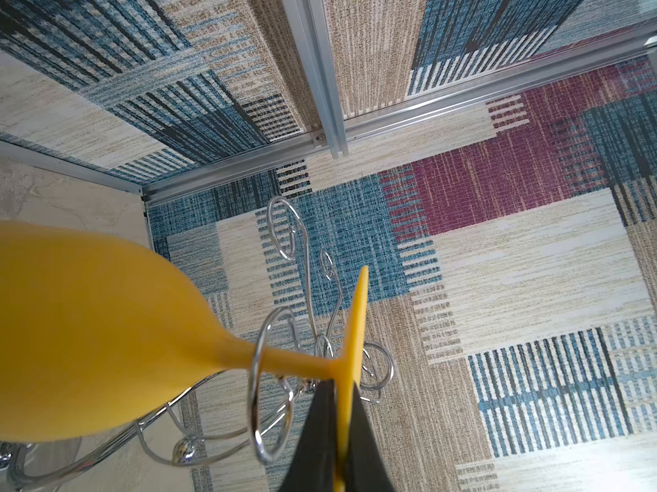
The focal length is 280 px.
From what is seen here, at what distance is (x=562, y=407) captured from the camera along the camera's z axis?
44.1 centimetres

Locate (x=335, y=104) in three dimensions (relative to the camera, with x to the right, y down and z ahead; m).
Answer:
(0.008, -0.161, 0.331)

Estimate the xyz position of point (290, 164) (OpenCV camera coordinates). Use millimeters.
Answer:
(-75, -152, 543)

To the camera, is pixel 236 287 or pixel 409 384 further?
pixel 236 287

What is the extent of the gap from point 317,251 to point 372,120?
24.6 cm

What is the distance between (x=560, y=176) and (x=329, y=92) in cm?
42.8

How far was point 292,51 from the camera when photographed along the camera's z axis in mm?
322

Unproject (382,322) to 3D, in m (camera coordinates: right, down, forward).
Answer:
(0.098, 0.128, 0.500)

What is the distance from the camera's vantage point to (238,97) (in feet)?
1.254

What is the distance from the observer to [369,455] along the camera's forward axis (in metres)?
0.064

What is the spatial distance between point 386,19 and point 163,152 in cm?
38.4

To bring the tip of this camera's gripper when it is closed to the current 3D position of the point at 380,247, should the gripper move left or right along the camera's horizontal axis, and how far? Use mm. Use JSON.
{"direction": "right", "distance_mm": 91}

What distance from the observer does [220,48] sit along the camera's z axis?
0.982 ft

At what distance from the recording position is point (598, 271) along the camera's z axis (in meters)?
0.438

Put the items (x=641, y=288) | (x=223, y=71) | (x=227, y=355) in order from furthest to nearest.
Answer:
1. (x=641, y=288)
2. (x=223, y=71)
3. (x=227, y=355)

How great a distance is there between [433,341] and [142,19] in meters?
0.547

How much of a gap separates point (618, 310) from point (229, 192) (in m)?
0.709

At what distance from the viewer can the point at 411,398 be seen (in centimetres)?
48.5

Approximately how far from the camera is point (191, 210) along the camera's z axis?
0.573m

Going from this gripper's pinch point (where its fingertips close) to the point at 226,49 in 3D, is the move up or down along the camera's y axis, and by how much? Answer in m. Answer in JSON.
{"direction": "up", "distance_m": 0.251}

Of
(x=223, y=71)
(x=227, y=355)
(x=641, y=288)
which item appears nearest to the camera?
(x=227, y=355)

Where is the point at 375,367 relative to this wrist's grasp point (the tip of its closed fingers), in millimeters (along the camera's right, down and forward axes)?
(81, 156, 401)

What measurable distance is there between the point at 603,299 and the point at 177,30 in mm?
679

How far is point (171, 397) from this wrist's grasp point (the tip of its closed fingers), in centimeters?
6.2

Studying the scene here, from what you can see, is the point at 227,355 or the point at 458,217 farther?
the point at 458,217

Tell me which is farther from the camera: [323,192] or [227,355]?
[323,192]

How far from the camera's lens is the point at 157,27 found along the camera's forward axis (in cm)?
26.3
